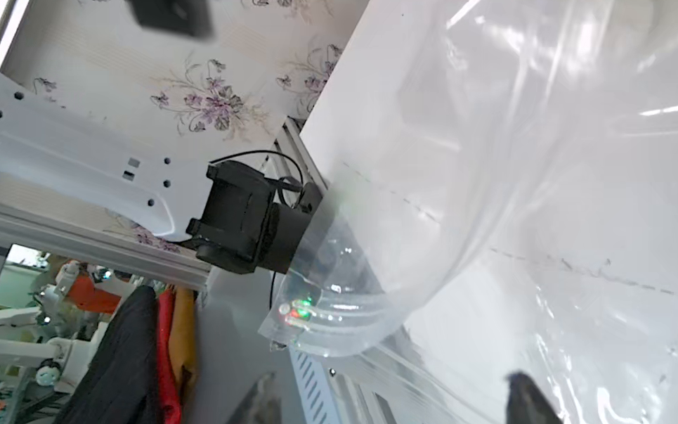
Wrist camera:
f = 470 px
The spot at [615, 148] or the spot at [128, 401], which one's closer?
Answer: The spot at [615, 148].
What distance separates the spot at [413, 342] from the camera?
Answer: 365 mm.
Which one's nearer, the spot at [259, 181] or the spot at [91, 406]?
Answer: The spot at [259, 181].
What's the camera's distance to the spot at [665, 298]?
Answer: 219 mm.
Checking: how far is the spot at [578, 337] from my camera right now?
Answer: 252 mm.
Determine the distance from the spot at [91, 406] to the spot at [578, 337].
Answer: 732 mm.
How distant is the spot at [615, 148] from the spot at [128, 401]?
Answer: 687 mm.
